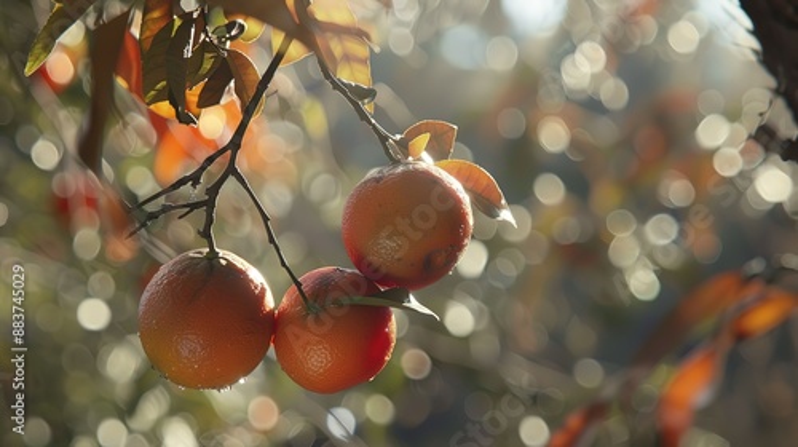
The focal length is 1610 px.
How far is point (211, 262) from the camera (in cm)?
83.1
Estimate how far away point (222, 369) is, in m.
0.818
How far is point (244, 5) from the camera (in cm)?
75.9
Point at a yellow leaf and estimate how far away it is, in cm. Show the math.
Location: (479, 187)
Endpoints: (441, 160), (514, 222)
Apparent size = √((514 - 441)² + (222 - 160)²) = 96 px
True size ≈ 5.1 cm
Depth = focal length × true size / apparent size = 1610 × 5.1 / 96 = 85.5 cm
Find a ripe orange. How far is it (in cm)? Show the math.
Location: (206, 320)
Endpoints: (171, 380), (240, 257)
Apparent size = √((240 - 171)² + (380 - 257)²) = 141 px
True size ≈ 7.1 cm
Depth = focal length × true size / apparent size = 1610 × 7.1 / 141 = 81.1 cm
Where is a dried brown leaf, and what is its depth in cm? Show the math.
Location: (436, 138)
Endpoints: (407, 128), (454, 146)
Apparent size = √((454 - 407)² + (146 - 128)²) = 50 px
True size ≈ 2.6 cm
Depth = focal length × true size / apparent size = 1610 × 2.6 / 50 = 83.7 cm
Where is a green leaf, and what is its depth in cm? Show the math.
Location: (179, 67)
Endpoints: (177, 120), (185, 16)
Apparent size = √((185 - 177)² + (120 - 16)²) = 104 px
True size ≈ 5.0 cm
Depth = focal length × true size / apparent size = 1610 × 5.0 / 104 = 77.4 cm
